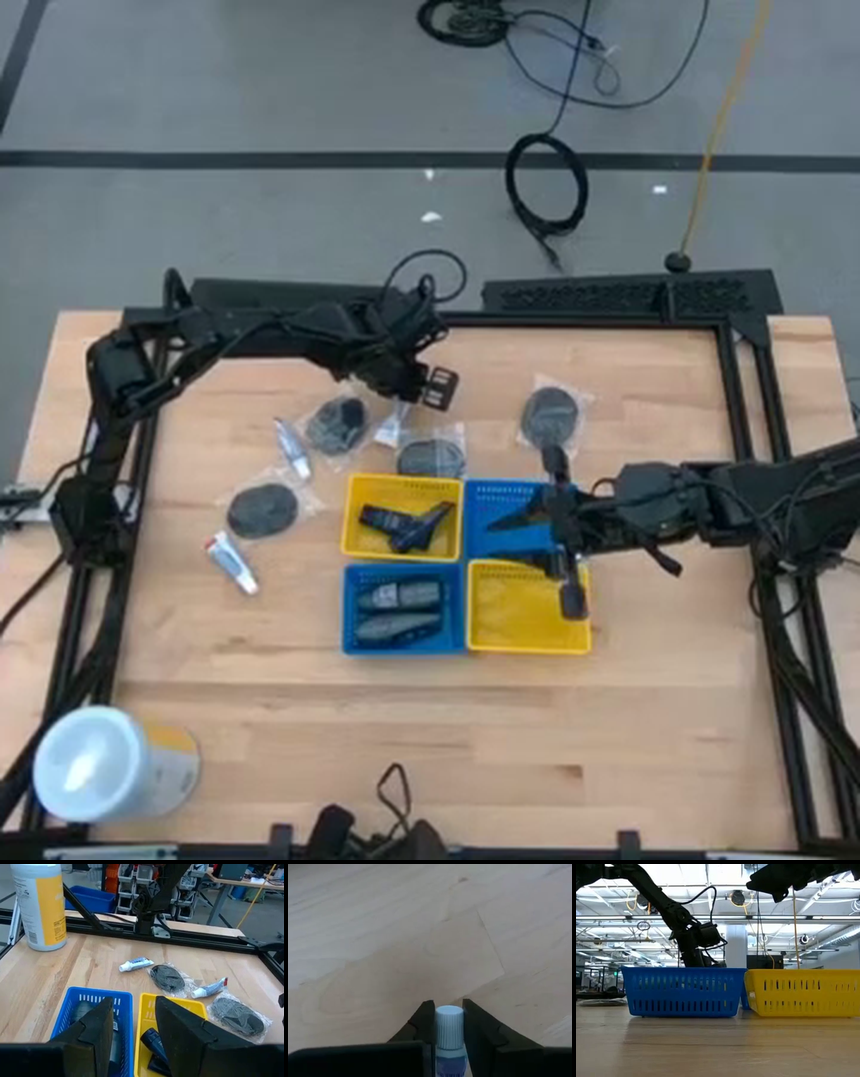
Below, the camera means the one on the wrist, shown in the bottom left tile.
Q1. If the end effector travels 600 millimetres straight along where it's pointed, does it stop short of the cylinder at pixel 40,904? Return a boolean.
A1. false

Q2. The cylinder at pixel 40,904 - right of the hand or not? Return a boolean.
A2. false

